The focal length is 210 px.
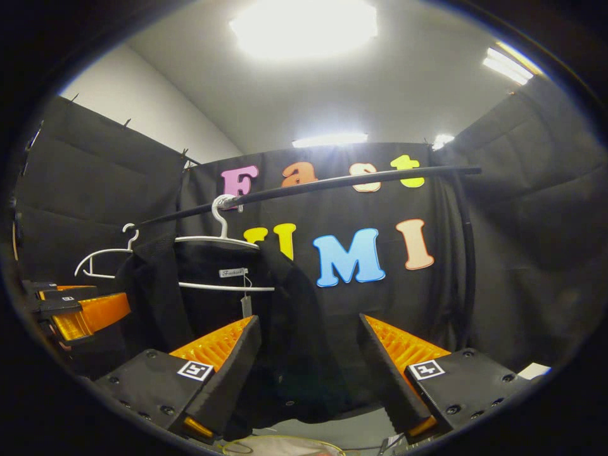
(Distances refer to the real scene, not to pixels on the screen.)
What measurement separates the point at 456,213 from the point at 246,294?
1.013m

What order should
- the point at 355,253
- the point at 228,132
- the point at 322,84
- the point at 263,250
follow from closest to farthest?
the point at 263,250 < the point at 355,253 < the point at 322,84 < the point at 228,132

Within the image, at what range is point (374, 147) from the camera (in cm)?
119.6

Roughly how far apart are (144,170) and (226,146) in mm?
2016

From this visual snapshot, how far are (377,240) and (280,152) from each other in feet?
2.961

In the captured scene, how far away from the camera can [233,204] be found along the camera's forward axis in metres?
0.364

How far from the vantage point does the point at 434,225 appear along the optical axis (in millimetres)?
912

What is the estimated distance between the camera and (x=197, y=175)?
1.316 m

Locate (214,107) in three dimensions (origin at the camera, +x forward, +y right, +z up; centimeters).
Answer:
(200.1, -118.2, 178.6)

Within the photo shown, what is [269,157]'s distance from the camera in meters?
1.291

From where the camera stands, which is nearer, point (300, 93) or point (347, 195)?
point (347, 195)

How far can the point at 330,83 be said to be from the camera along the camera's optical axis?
1.763 metres

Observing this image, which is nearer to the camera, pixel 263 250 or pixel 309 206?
pixel 263 250

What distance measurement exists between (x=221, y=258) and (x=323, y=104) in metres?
2.602

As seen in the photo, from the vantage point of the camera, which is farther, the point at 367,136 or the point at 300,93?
the point at 367,136

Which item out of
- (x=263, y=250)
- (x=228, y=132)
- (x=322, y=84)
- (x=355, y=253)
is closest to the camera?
(x=263, y=250)

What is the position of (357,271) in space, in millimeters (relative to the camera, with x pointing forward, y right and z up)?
(943, 262, -241)

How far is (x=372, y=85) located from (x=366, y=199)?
1.948 meters

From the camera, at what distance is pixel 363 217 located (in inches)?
40.46

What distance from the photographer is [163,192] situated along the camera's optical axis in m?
1.118

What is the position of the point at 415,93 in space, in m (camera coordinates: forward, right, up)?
(1.701, 1.384, 1.961)

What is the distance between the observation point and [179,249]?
315 millimetres

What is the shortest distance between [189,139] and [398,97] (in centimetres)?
271.3
